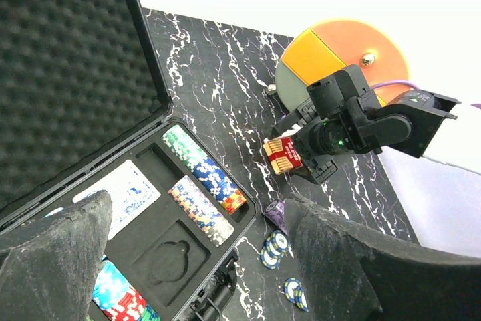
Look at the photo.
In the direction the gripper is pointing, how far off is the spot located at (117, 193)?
Estimated 4.9 inches.
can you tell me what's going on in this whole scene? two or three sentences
an open black case with rows of colorful poker chips sits on a dark marbled surface, with a few loose chips beside it. another black robot gripper is reaching in from the right with a small red box in its jaws. there's a round orange and grey object near the top.
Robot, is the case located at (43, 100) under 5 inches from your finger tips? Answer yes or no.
No
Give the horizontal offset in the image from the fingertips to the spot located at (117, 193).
Roughly 4.1 inches left.
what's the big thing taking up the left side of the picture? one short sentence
it's an open black case with a foam-lined lid.
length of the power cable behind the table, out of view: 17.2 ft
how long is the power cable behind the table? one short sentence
the power cable is 17.2 ft long.
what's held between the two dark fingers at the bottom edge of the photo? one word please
nothing
